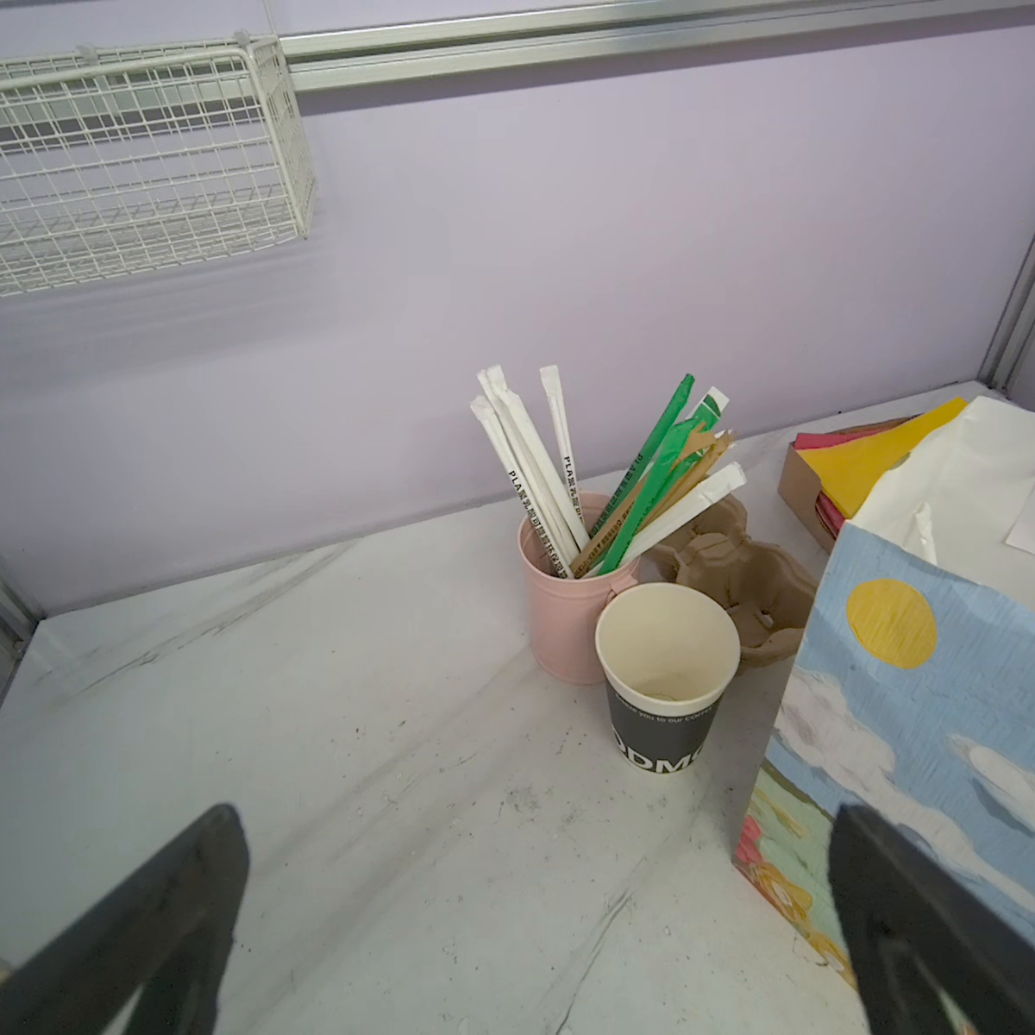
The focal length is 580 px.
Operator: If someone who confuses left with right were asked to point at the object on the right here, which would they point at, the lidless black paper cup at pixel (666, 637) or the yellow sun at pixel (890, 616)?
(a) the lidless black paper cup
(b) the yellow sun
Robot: (a)
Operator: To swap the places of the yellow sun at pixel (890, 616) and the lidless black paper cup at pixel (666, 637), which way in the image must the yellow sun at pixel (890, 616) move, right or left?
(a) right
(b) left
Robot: (b)
